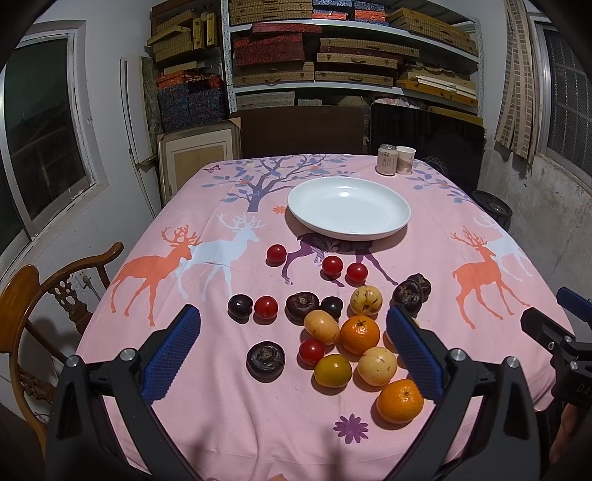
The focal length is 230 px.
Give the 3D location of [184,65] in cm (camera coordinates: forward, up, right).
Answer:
(117.3, 134.3, -81.6)

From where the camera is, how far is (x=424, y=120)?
1173 millimetres

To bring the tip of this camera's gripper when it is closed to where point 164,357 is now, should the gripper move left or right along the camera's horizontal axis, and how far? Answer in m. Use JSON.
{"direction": "left", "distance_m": 0.048}

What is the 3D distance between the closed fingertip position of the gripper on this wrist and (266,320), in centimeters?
16.8

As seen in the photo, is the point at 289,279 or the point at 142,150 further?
the point at 142,150

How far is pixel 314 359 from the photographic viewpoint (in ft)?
0.71

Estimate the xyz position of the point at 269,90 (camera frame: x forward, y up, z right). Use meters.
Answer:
(1.266, 1.026, -0.155)

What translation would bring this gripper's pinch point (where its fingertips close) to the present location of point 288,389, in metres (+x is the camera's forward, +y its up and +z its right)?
(0.074, -0.118, -0.005)

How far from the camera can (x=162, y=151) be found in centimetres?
138.1

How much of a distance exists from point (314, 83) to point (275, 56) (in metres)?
0.32

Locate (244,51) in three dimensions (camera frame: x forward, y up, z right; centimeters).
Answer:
(99.3, 117.3, -29.7)

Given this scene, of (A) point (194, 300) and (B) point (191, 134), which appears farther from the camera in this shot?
(B) point (191, 134)

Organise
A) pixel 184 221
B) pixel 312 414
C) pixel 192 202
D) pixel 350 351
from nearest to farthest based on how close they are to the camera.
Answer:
pixel 312 414
pixel 350 351
pixel 184 221
pixel 192 202

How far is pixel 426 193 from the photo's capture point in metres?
0.55

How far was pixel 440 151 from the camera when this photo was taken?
1.27 meters

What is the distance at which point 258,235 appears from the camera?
429mm

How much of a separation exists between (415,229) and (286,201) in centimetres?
29.3

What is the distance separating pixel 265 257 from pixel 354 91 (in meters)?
1.48

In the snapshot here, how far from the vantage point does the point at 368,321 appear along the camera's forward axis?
23.1cm

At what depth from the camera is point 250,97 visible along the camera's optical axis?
4.256ft

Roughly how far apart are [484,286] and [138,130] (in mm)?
1895

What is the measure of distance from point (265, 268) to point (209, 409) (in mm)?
227

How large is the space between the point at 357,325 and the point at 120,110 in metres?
1.69

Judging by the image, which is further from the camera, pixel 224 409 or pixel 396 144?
pixel 396 144

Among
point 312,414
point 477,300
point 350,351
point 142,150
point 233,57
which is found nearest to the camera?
point 312,414

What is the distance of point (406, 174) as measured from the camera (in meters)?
0.66

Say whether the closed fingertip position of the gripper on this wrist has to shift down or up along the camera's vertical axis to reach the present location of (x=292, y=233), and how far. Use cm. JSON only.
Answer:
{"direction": "up", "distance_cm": 5.4}
